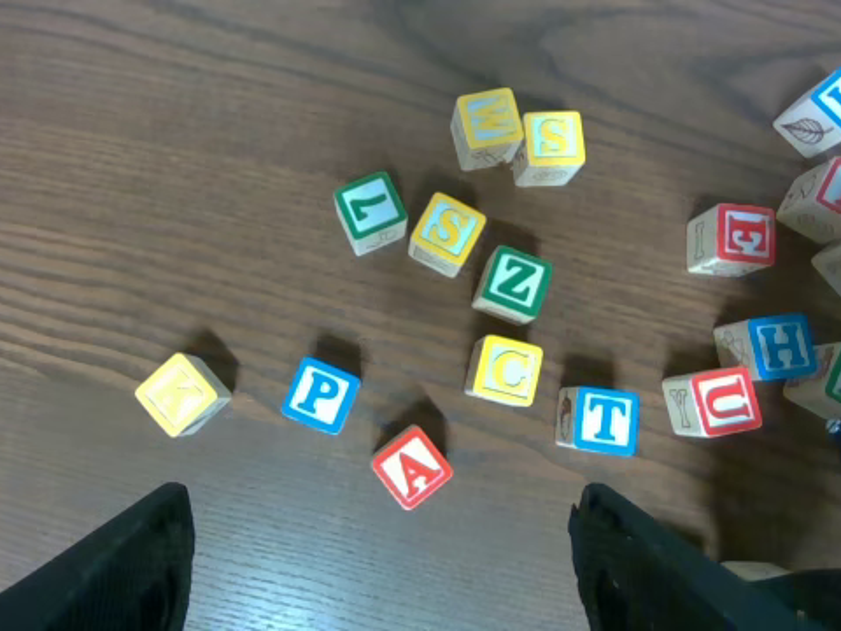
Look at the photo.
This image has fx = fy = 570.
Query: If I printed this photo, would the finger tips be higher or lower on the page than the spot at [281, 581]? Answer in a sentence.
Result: The finger tips are higher in the photo.
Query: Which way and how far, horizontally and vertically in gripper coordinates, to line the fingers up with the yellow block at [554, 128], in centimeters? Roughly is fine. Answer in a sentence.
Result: Move 9 cm right and 3 cm up.
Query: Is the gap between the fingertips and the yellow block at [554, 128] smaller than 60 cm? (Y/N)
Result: Y
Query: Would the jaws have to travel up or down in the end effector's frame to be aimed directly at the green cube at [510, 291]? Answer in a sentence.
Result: Move down.
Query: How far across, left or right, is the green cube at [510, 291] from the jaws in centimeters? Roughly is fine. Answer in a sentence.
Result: I'd say 7 cm right.
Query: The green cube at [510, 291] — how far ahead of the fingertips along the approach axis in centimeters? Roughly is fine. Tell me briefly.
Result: Around 19 cm forward.
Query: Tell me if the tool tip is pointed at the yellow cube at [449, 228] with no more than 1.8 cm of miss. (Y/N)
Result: N
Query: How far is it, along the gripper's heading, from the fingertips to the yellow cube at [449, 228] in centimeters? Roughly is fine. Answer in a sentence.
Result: The yellow cube at [449, 228] is 21 cm ahead.
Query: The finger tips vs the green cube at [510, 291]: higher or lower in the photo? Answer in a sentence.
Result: In the photo, the finger tips appear lower than the green cube at [510, 291].
